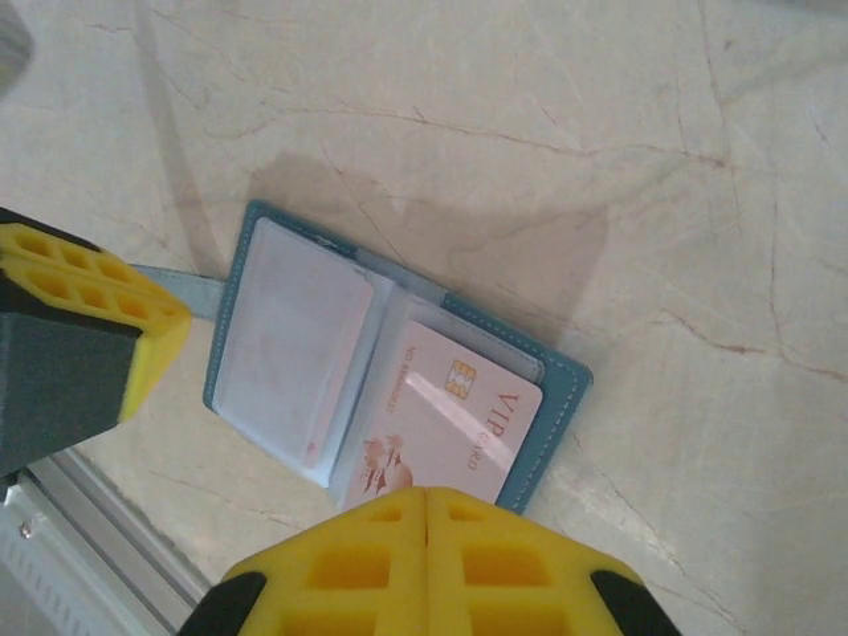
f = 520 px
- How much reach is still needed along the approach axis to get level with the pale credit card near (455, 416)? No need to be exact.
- 8 centimeters
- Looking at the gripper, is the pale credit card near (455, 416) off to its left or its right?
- right
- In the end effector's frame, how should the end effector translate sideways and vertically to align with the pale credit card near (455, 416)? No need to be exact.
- 1 centimeter to the right and 4 centimeters down
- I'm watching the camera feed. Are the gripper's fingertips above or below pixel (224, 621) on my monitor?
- above
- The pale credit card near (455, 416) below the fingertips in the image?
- no
